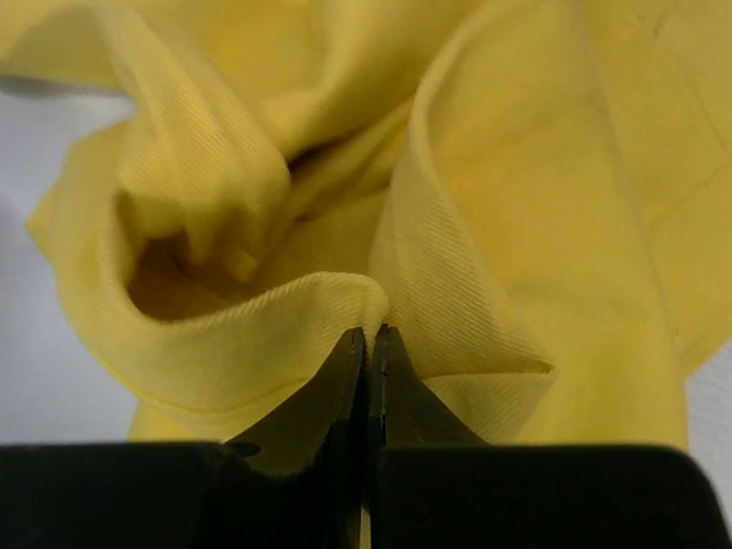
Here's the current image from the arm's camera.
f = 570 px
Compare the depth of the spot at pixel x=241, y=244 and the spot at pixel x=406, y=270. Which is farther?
the spot at pixel x=241, y=244

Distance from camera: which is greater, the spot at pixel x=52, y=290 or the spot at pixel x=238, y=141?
the spot at pixel x=52, y=290

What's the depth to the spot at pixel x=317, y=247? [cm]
roughly 26.7 centimetres

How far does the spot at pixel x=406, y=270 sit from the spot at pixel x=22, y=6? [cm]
roughly 34.1 centimetres

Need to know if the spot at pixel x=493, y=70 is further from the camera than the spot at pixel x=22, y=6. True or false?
false

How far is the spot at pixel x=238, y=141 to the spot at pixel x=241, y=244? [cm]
roughly 5.9 centimetres

